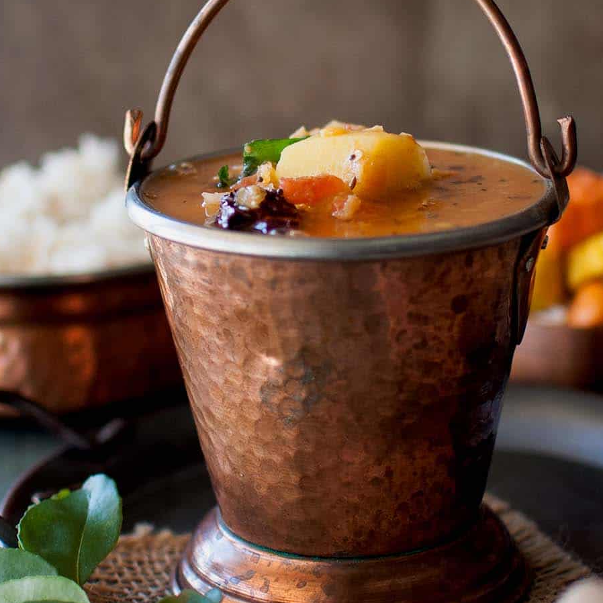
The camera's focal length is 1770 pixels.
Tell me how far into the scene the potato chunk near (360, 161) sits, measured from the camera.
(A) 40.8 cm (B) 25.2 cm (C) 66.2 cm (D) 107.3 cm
A
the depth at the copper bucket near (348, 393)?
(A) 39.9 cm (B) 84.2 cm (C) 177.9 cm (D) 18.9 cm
A
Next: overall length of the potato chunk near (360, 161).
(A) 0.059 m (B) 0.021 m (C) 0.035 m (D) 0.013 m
C
